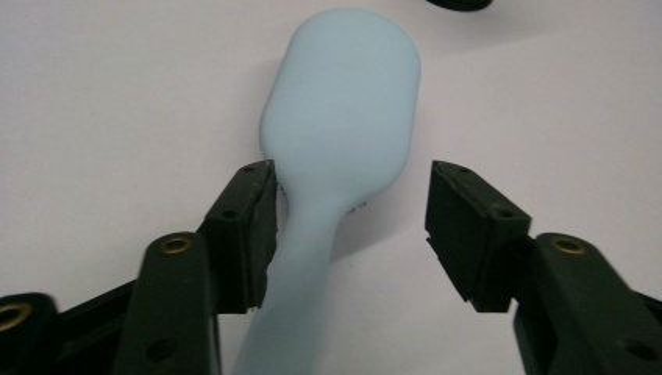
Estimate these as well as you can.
1. Which is further off, the spot at 44,282 or the spot at 659,202?
the spot at 659,202
2. I need to know: is the spot at 361,311 over 28 centimetres from the camera? True or false?
false
3. Is the distance from the camera to the spot at 99,302 greater than the distance to the spot at 96,183? True or false?
false
4. Distance from the light blue hairbrush at 339,117 to the spot at 361,311? Measure in cm.
8.7 centimetres
5. Estimate how far from the lens the light blue hairbrush at 339,117 is. Measure in cm.
15.3 centimetres
6. What is the distance between the camera and the spot at 391,233? Measure in cm.
17.2 centimetres
7. At what distance from the camera does the spot at 420,280 appear? Measure in cm.
16.2 centimetres
8. Please compute the straight-line distance between the spot at 96,183 and the spot at 99,302. Measure in cm.
11.9 centimetres
